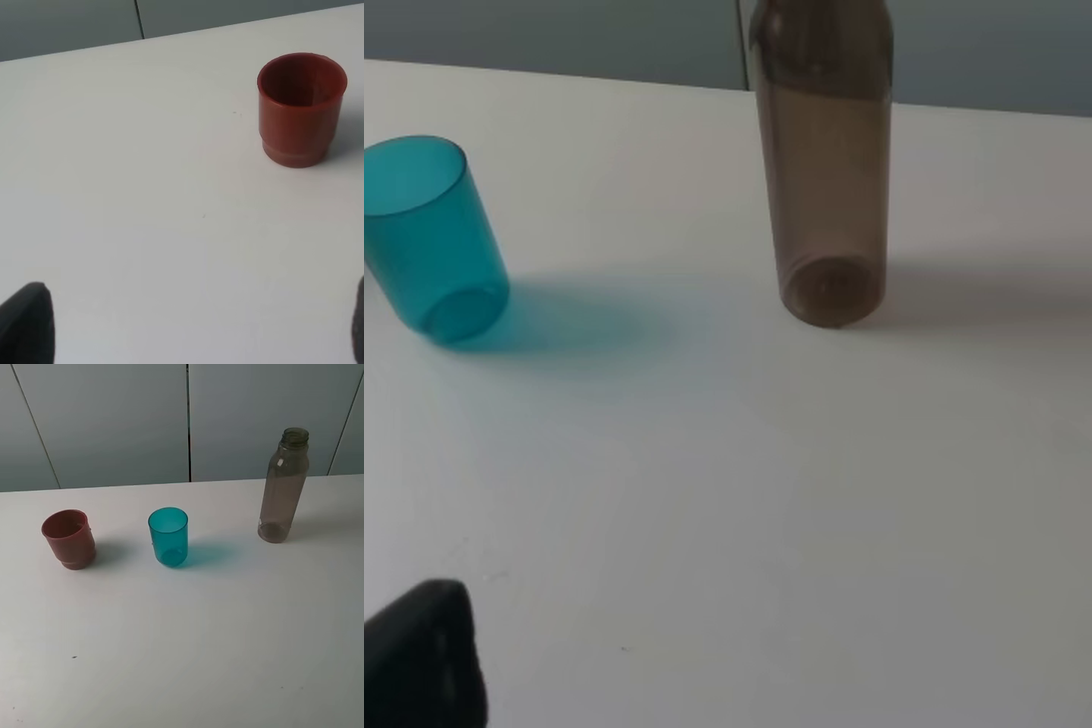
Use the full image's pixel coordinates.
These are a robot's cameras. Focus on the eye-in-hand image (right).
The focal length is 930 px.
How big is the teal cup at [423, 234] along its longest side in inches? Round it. Approx. 4 in.
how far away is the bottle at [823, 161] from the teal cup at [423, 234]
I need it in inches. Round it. Approx. 8 in.
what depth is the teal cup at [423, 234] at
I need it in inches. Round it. Approx. 18 in.
